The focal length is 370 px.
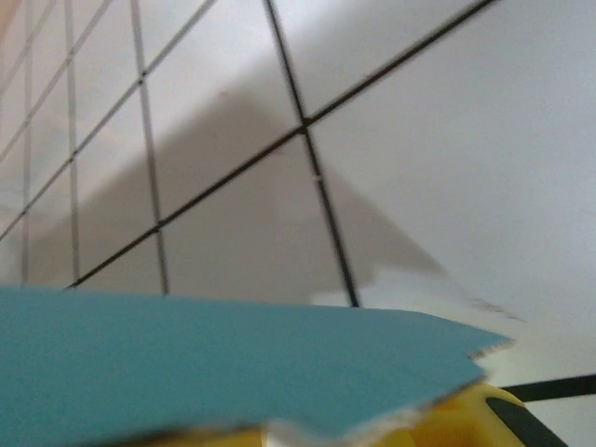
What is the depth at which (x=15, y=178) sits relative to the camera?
366mm

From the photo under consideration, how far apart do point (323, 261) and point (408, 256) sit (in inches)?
1.17

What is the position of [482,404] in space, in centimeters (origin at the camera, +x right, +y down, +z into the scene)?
(3.1, 3.0, 6.1)

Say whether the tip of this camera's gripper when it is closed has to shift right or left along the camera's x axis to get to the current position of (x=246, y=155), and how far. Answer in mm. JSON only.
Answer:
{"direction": "left", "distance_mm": 24}

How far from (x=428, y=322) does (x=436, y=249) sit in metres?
0.02

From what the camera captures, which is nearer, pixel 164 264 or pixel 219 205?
pixel 219 205

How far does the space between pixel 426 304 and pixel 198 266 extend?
0.10 meters

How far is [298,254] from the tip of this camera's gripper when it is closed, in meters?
0.05

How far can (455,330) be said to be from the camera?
95 millimetres

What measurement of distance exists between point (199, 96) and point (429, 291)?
14.6 cm

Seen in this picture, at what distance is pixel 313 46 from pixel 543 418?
0.14 metres

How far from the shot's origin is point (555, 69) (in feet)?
0.30

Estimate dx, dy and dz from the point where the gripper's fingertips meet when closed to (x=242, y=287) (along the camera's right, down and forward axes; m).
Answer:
(-0.024, -0.010, 0.055)

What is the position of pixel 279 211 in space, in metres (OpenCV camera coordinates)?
(-0.007, -0.006, 0.141)

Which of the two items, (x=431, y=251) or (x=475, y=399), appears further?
(x=431, y=251)

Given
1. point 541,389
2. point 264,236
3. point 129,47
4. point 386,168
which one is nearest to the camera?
point 541,389

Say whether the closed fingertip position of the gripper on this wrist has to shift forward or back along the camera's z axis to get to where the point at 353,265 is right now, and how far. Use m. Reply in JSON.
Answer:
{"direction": "forward", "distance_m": 0.026}

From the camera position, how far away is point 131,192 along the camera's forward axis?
0.21m

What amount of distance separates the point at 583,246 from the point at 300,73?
11.0cm

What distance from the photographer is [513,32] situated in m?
0.10

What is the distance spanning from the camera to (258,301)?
14.2cm

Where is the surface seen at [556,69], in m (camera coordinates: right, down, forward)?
(0.064, -0.039, 0.091)

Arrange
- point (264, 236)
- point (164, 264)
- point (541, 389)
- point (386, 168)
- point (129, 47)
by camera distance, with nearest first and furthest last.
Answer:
point (541, 389) < point (386, 168) < point (264, 236) < point (164, 264) < point (129, 47)

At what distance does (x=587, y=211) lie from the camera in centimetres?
8.3

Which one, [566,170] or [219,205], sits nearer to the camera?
[566,170]

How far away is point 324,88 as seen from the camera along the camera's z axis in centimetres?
13.5

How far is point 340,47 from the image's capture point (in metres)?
0.13
